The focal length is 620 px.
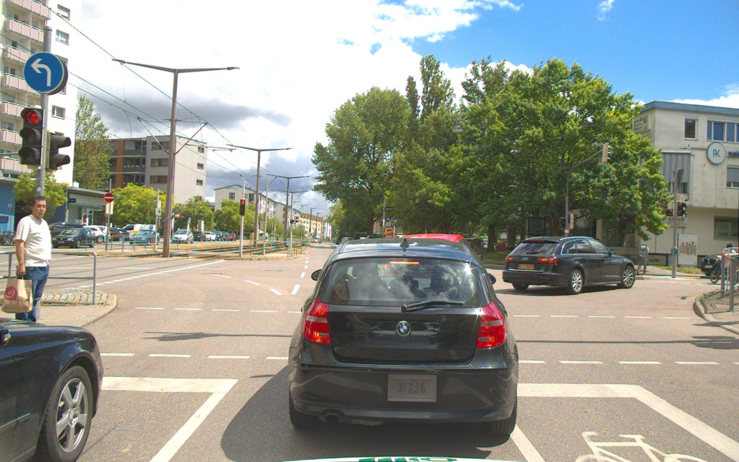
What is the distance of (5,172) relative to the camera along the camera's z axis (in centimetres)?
6410

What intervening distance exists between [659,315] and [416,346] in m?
9.10

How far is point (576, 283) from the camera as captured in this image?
52.9 ft

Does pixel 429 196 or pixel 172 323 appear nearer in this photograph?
pixel 172 323

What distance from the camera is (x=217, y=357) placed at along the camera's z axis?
24.1ft

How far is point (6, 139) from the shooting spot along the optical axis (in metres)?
64.1

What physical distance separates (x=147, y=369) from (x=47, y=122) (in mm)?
72600

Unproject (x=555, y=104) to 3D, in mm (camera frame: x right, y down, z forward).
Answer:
(12104, -7827, 41780)

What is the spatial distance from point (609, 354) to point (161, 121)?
30052mm

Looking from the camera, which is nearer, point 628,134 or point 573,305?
point 573,305

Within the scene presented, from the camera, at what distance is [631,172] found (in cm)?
3580

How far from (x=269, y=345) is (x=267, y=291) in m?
7.16

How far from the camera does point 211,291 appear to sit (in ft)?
48.6

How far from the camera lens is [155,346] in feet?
26.3

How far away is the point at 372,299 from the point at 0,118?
72421 millimetres

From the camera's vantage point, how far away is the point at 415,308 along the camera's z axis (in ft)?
13.5

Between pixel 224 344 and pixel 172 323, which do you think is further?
pixel 172 323

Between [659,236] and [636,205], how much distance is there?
10.3 m

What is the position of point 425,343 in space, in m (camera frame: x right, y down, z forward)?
(0.33, 0.72, 4.07)

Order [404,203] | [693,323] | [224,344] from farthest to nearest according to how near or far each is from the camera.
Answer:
[404,203] > [693,323] > [224,344]

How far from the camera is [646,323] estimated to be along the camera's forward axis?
10.5 metres

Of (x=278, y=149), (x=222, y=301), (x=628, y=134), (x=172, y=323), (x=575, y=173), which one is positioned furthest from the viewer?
(x=278, y=149)

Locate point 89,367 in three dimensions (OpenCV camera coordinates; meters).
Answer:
(-1.92, 0.90, 4.17)
